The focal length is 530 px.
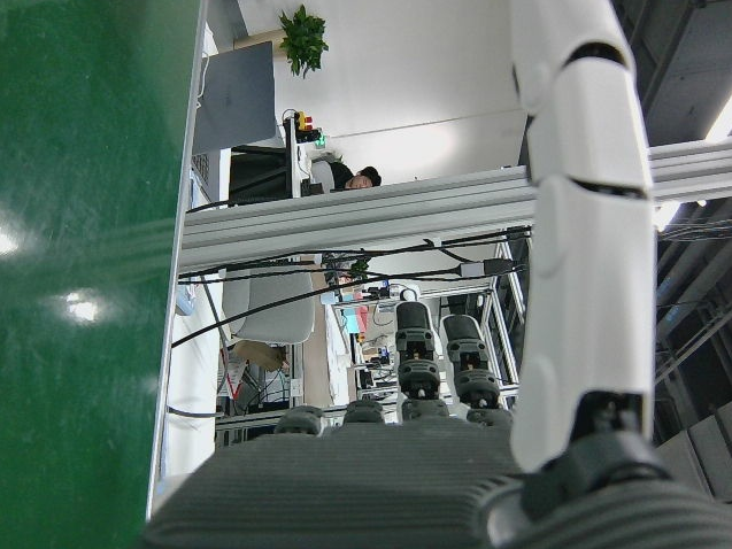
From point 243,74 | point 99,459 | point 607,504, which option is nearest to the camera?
point 607,504

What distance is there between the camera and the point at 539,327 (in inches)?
4.49

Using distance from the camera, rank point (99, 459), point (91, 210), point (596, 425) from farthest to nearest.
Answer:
point (91, 210) → point (99, 459) → point (596, 425)

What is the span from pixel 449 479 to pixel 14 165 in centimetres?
22.9

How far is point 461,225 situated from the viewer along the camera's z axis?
55.5 centimetres

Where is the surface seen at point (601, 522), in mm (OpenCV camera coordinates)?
(40, 42, 90)

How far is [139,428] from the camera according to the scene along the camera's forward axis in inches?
12.16

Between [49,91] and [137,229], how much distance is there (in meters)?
0.099

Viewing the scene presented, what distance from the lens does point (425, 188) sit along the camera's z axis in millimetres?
561

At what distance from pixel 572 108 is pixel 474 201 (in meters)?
0.380

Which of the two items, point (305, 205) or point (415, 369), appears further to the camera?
point (305, 205)

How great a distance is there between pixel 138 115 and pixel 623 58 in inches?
12.20

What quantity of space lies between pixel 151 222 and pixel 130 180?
0.113 ft

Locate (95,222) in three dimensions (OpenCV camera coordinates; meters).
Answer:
(-0.148, -0.029, 0.293)

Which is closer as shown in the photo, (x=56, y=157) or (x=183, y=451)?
(x=56, y=157)

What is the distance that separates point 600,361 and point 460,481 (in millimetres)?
63

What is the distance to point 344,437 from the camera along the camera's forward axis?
15.0 centimetres

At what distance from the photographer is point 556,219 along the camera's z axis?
167 millimetres

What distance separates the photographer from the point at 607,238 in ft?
0.528

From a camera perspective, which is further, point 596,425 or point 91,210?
point 91,210

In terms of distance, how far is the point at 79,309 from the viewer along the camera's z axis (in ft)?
0.870

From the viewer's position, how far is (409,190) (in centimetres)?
56.5

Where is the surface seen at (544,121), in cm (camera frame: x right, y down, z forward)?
(6.1, -5.2, 18.1)
